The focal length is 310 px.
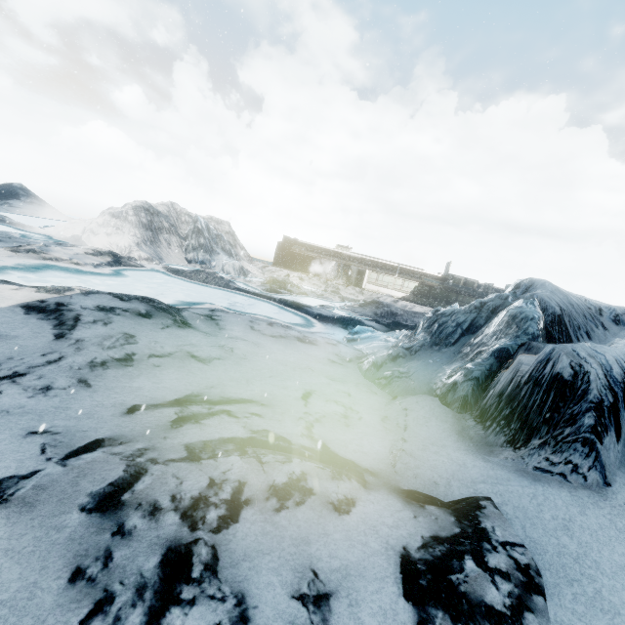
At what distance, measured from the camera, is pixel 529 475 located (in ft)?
19.5

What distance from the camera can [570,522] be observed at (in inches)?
188

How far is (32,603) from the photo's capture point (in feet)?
9.53

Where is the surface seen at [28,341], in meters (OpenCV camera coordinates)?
(-7.24, 0.74, 7.98)

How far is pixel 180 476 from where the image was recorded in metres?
4.46

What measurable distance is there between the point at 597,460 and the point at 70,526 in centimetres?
800

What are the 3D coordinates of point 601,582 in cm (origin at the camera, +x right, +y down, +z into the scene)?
(367, 344, 398)

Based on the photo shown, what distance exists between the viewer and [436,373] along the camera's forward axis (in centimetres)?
1022

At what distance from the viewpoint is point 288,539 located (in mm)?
3967

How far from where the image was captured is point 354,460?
623 centimetres

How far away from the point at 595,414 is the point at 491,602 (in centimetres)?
414

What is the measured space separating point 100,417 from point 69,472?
1601 mm

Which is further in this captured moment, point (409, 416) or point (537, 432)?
point (409, 416)

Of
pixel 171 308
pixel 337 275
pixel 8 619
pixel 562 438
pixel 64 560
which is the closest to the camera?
pixel 8 619

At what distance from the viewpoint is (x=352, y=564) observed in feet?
12.8

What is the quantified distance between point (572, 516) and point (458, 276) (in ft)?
139

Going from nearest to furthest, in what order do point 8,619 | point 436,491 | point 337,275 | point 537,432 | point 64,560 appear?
point 8,619 < point 64,560 < point 436,491 < point 537,432 < point 337,275

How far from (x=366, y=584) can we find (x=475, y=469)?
11.9 ft

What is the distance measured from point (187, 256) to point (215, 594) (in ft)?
110

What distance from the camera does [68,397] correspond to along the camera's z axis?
20.2 ft

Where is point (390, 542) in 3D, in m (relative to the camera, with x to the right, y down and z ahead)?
(1.07, 3.18, 4.32)

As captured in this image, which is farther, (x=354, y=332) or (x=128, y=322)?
(x=354, y=332)

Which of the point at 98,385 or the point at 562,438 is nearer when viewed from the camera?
the point at 562,438
